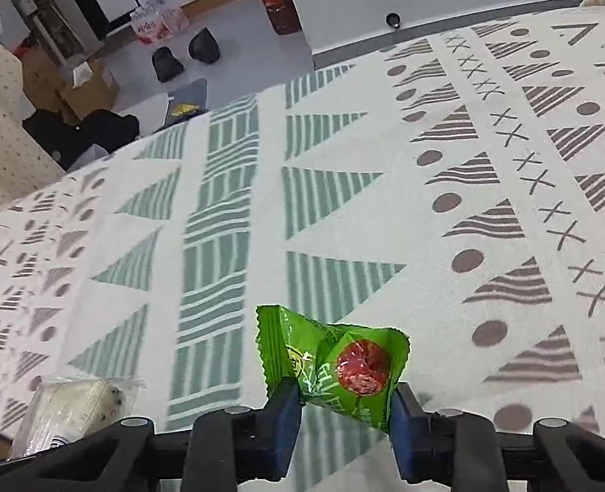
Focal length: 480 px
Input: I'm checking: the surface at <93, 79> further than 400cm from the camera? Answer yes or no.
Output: no
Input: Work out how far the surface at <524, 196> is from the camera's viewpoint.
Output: about 26.9cm
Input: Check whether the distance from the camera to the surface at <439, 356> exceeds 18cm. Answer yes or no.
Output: yes
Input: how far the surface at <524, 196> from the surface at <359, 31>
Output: about 127.3cm
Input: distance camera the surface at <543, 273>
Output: about 23.1cm
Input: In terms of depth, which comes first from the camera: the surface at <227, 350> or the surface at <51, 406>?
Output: the surface at <51, 406>
